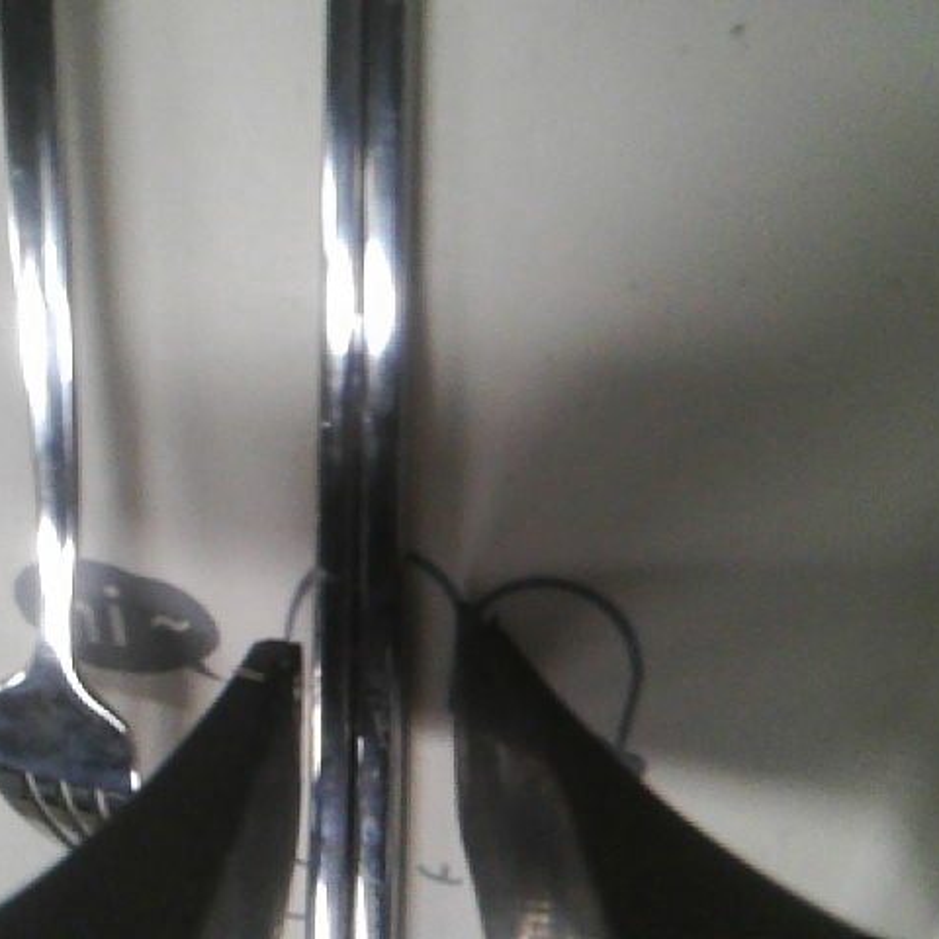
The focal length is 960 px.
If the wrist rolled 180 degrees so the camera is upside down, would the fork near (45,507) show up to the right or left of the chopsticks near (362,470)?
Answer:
right
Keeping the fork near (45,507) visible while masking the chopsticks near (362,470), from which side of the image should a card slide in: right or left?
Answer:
right
